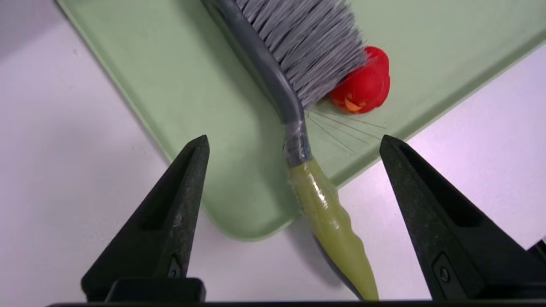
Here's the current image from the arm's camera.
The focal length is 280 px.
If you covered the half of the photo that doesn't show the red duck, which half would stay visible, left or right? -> right
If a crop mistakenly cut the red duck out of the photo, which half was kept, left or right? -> left
